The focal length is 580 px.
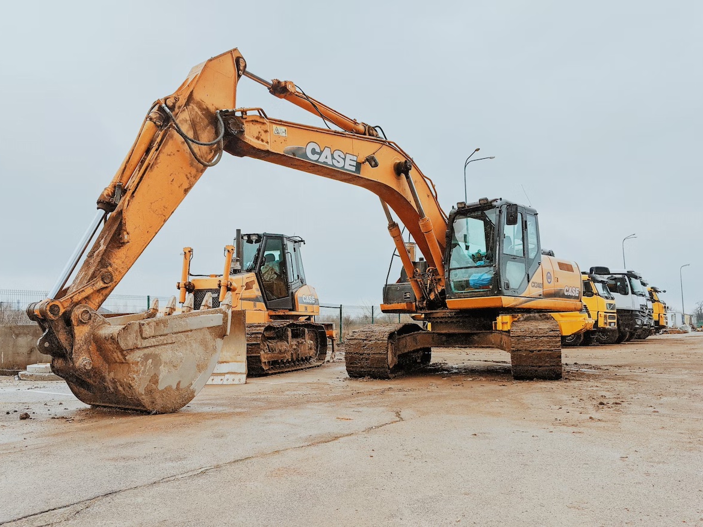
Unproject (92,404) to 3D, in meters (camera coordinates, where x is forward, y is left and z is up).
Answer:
(5.65, 2.53, -1.38)

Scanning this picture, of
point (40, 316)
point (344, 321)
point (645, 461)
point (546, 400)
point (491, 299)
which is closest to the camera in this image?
point (645, 461)

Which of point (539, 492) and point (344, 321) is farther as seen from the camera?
point (344, 321)

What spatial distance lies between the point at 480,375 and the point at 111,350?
627 centimetres

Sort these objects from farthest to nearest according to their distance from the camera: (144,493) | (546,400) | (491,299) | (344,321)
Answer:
(344,321) > (491,299) > (546,400) > (144,493)

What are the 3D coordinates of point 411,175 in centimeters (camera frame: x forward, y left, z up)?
(877, -91, 132)

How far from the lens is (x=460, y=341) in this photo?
905cm

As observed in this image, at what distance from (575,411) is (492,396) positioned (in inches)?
51.5

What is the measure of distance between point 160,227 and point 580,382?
6.14 meters

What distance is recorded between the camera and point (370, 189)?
8441 mm

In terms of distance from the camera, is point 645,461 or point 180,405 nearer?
point 645,461

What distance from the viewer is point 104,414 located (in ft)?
18.1

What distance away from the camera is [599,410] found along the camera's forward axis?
577 centimetres

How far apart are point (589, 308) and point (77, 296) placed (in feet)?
58.9

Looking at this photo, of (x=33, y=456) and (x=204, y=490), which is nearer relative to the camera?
(x=204, y=490)

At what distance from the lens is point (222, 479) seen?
3.30 meters

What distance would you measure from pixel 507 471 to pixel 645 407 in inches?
128

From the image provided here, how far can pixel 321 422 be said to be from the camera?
16.8 feet

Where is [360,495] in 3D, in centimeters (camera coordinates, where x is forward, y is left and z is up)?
(306, -5, -122)

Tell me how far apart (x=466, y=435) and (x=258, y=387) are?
4439 mm

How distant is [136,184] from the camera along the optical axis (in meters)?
5.51

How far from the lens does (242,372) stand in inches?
352

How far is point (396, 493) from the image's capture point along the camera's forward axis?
308 cm
